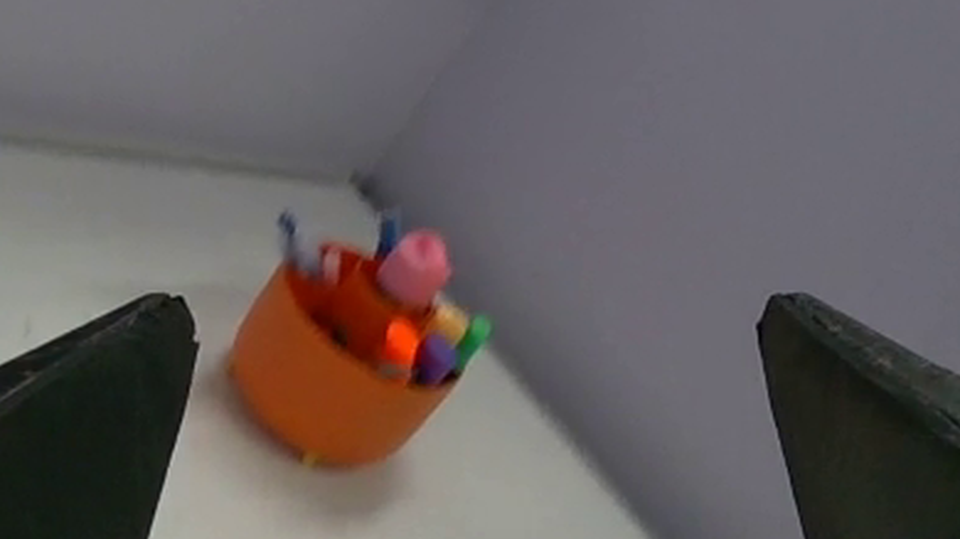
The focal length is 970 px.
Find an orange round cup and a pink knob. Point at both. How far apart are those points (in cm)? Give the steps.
Orange round cup: at (343, 414), depth ≈ 62.2 cm
Pink knob: at (414, 271), depth ≈ 63.7 cm
Offset in the image plane ≈ 10.2 cm
Depth offset = 63.7 - 62.2 = 1.5 cm
Total distance = √(offset in the image plane² + depth offset²) = √(10.2² + 1.5²) = 10.3 cm
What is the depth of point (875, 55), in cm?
83.5
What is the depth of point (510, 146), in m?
1.038
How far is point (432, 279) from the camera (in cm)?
64.3
